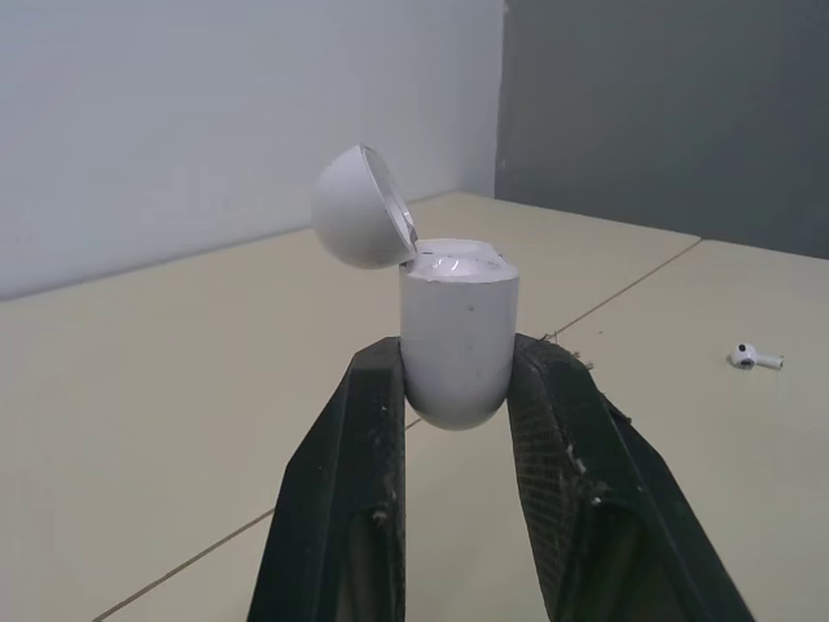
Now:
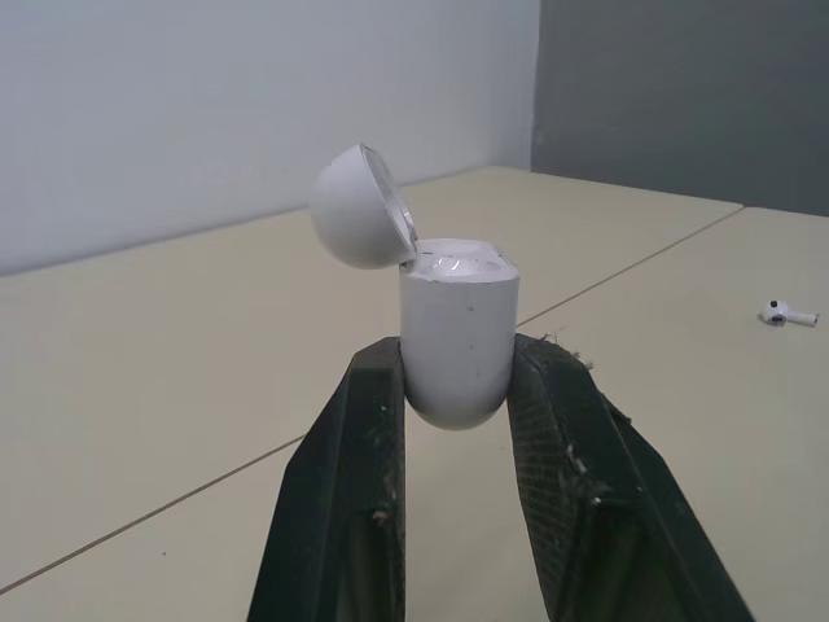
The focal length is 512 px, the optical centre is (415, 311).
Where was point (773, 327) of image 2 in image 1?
[742, 370]
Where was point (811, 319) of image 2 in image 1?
[777, 362]
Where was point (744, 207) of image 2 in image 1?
[701, 240]
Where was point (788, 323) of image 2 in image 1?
[756, 366]
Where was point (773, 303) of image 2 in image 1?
[742, 347]
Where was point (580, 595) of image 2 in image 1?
on the gripper
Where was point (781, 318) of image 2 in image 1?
[750, 361]
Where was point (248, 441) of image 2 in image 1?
[223, 510]
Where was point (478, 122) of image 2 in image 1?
[444, 148]
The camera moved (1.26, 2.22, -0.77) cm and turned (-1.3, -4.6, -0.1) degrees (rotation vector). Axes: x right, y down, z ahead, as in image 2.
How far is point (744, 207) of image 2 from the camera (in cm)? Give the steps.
Same point in image 1: (701, 240)
Lens distortion: small
With the camera's turn undone = (701, 240) rotated by (1.3, 4.6, 0.1) degrees = (759, 225)
Shift in y = 225 − 207 = 18 px
Pixels from centre = 225 − 311 = -86 px
Depth = (focal length × move down − pixels from centre × move ahead) / shift = (512 × 2.22 − (-86) × (-0.77)) / 18 = (1136.64 − 66.22) / 18 = 1070.42 / 18 = 59.5 cm
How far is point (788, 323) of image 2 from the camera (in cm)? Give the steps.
Same point in image 1: (756, 366)
Lens distortion: small
With the camera's turn undone = (756, 366) rotated by (1.3, 4.6, 0.1) degrees = (818, 358)
Shift in y = 358 − 323 = 35 px
Pixels from centre = 358 − 311 = 47 px
Depth = (focal length × move down − pixels from centre × move ahead) / shift = (512 × 2.22 − 47 × (-0.77)) / 35 = (1136.64 − (-36.19)) / 35 = 1172.83 / 35 = 33.5 cm
